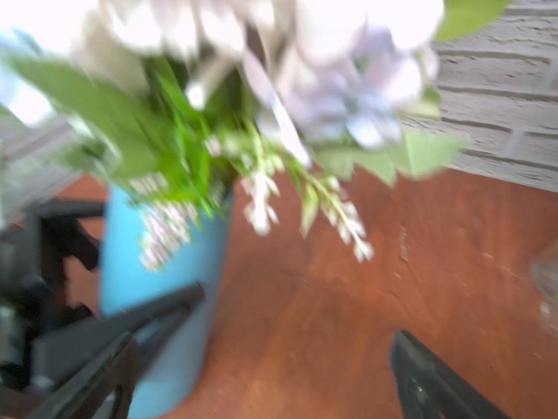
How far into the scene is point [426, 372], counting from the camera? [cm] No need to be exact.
about 8 cm
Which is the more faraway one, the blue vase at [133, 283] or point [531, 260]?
point [531, 260]
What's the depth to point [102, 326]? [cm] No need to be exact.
about 14 cm
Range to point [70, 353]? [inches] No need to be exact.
about 5 in
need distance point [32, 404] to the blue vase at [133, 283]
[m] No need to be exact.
about 0.06 m
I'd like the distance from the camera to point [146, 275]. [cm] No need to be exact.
about 16 cm
